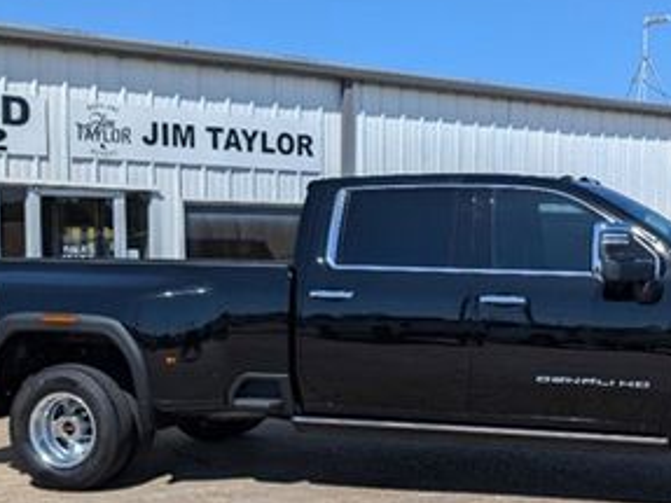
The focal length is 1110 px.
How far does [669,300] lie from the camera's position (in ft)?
20.6

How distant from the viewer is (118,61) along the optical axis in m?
12.3

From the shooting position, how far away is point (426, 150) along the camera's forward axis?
14.7 m

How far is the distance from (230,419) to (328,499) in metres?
1.40

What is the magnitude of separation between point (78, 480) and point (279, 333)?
1.65 m

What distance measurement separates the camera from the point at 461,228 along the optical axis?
691cm

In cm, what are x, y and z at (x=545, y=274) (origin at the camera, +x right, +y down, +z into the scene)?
(126, 14, 659)

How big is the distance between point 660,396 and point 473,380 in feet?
3.61

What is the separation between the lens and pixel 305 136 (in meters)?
13.6

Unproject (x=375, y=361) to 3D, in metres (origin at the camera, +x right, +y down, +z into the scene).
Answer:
(0.25, 0.68, 6.82)

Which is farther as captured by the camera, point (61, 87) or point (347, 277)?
point (61, 87)

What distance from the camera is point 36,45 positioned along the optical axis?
11.8 m

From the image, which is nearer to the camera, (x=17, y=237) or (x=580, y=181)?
(x=580, y=181)

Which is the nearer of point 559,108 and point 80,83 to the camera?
point 80,83

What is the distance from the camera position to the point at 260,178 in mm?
13216

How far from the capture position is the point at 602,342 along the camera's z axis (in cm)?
637

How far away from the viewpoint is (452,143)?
15.0 meters

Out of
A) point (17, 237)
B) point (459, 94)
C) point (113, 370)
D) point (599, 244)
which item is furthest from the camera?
point (459, 94)

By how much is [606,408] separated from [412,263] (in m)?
1.49

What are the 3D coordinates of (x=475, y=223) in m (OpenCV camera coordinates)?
(0.87, -0.17, 6.88)

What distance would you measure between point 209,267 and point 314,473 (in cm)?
169

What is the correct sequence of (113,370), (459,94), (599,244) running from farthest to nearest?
(459,94) > (113,370) > (599,244)

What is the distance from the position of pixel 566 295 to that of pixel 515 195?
0.76 metres
